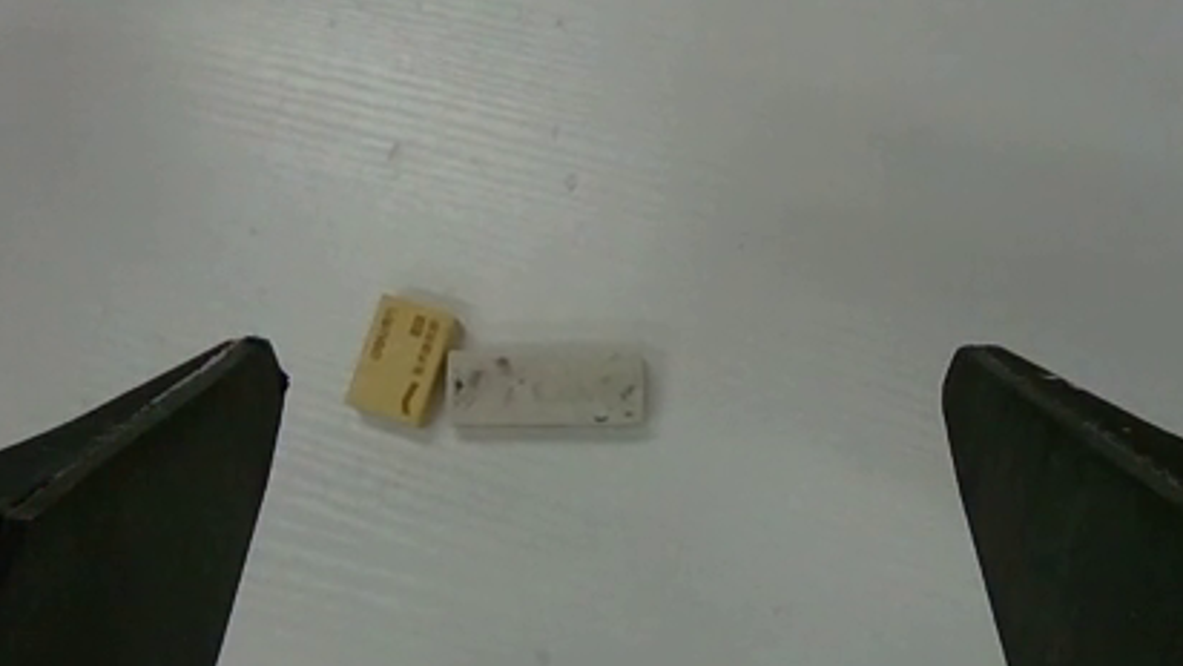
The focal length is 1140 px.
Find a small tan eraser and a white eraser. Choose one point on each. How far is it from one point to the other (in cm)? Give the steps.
Small tan eraser: pixel (406, 343), depth ≈ 30.9 cm
White eraser: pixel (541, 386), depth ≈ 30.8 cm
Difference across the image ≈ 3.9 cm
Depth difference = 30.9 − 30.8 = 0.1 cm
Total distance = √(difference across the image² + depth difference²) = √(3.9² + 0.1²) = 3.9 cm
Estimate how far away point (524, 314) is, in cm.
32.1
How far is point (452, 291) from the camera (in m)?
0.324
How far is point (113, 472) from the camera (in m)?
0.103
